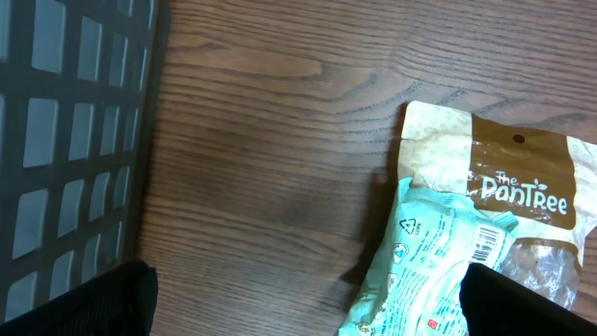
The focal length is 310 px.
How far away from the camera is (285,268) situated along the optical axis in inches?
9.61

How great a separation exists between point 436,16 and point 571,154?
12.9 centimetres

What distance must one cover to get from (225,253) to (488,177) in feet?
0.637

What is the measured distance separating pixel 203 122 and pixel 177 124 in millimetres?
20

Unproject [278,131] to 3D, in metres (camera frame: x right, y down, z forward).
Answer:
(-0.015, -0.027, 0.232)

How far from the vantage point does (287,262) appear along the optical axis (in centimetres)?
24.3

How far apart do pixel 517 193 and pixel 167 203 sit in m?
0.245

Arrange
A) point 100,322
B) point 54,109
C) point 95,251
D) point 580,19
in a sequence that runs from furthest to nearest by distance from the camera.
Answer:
point 580,19
point 95,251
point 54,109
point 100,322

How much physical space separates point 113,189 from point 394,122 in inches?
7.43

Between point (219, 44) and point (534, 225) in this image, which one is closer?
point (534, 225)

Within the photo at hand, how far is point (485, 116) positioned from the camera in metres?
0.219

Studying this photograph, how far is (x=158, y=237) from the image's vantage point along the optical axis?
0.249 metres

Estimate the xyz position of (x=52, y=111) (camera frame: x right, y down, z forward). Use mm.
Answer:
(-97, -22, 123)

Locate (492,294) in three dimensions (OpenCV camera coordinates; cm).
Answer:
(4.8, 3.2, 7.7)

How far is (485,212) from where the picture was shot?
0.190m

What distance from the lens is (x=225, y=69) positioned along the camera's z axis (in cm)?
23.1

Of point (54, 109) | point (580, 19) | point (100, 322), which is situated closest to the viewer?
point (100, 322)

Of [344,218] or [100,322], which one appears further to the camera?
[344,218]

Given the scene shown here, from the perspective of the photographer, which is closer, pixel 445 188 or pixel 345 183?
pixel 445 188

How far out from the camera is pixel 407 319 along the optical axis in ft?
0.637

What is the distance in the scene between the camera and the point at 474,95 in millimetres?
218

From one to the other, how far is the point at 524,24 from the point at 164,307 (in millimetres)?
342

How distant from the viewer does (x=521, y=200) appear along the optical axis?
190mm
